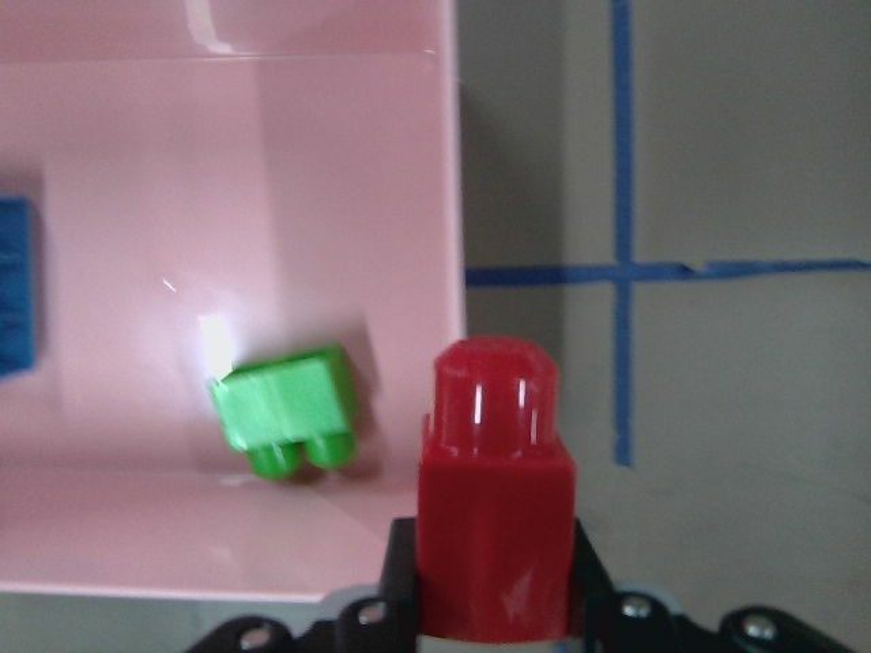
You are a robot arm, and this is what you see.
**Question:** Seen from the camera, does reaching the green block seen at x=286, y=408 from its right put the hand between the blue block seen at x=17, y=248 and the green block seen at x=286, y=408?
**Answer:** no

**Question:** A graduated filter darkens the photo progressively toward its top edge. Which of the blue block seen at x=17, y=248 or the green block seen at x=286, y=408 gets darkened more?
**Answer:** the blue block

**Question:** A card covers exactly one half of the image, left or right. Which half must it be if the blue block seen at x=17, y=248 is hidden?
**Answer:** left

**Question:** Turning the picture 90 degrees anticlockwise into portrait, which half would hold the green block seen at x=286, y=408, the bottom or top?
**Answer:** bottom

